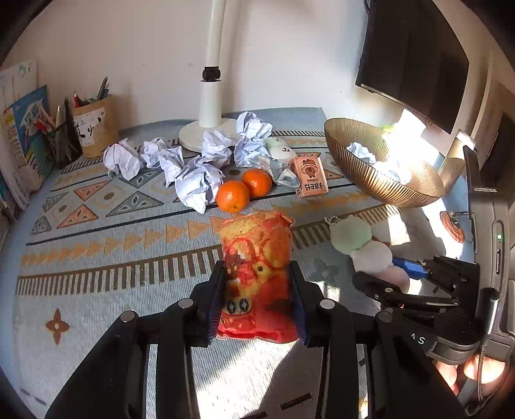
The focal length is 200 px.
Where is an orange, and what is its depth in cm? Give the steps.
Location: (258, 180)
Endpoints: (251, 169), (264, 195)
Apparent size = √((264 − 251)² + (195 − 169)²) = 29 px
Physical size ≈ 3.8 cm
Depth = focal length × physical size ÷ apparent size = 200 × 3.8 ÷ 29 = 26.2 cm
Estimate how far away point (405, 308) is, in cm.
10.3
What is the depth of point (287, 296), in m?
0.099
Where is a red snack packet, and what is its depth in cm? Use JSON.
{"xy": [256, 242], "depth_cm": 11.2}
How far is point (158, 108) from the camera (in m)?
0.370
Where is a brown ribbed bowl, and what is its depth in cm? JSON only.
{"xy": [421, 194], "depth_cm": 20.0}
